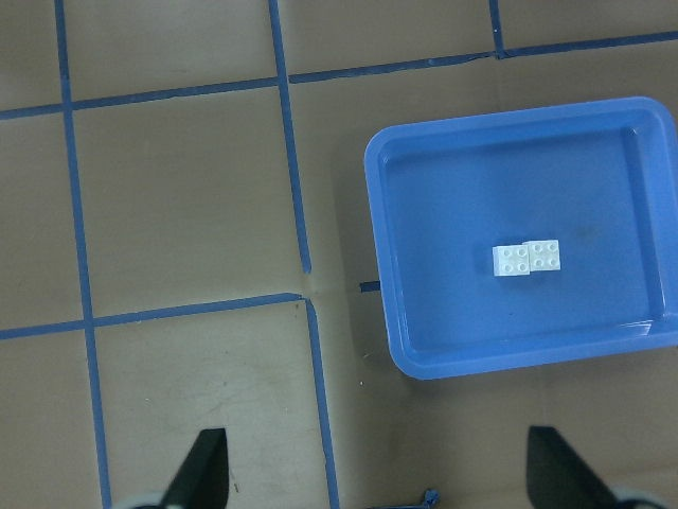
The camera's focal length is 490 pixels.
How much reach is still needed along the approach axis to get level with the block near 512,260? The block near 512,260: 0.360m.
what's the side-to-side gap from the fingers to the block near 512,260 About 0.167m to the right.
